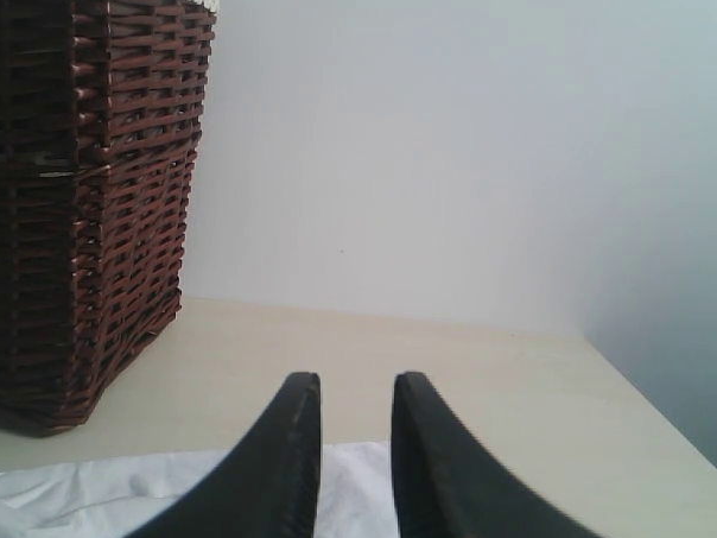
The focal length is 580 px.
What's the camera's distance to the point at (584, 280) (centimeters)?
71.7
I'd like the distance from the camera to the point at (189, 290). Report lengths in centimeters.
67.9
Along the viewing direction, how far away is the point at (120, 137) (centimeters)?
38.0
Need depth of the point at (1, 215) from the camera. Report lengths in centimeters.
35.6
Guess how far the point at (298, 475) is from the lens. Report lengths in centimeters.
8.4
